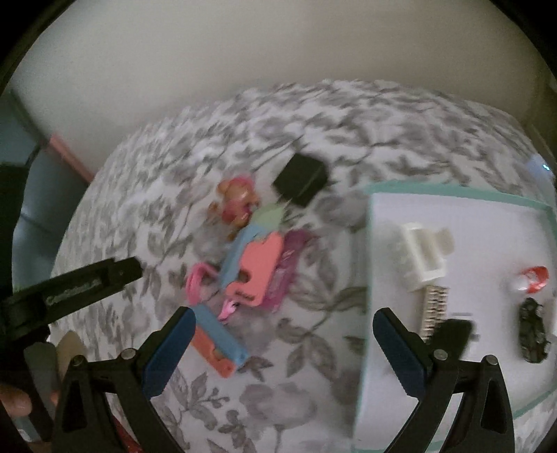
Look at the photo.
Guess how far the spot at pixel 382,395 is from the lens. Report lengths in inches. Return JSON.
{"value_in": 4.8}
The spot at pixel 293,244 — depth, in inches? Return JSON.
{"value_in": 7.5}
I'd like the distance from the camera to the spot at pixel 337,245. Report lengths in inches. Return JSON.
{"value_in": 7.5}
The spot at pixel 399,306 — depth, in inches? Return JSON.
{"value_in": 5.9}
